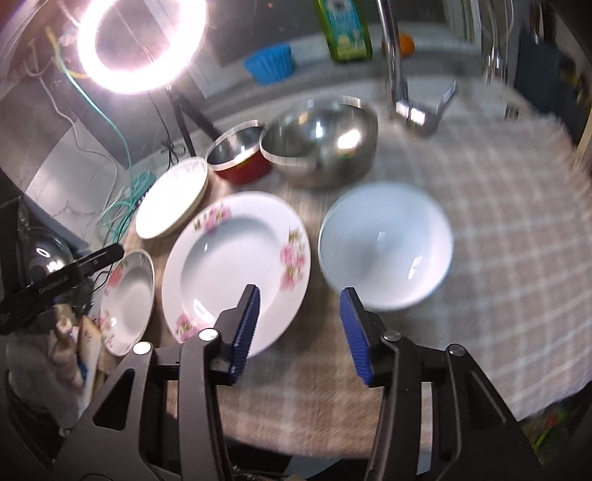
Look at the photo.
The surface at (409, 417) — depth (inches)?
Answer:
1.5 inches.
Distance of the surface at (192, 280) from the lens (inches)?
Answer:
11.3 inches.
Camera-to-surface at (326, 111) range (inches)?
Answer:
12.4 inches.
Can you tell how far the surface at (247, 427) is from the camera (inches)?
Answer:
7.4 inches.
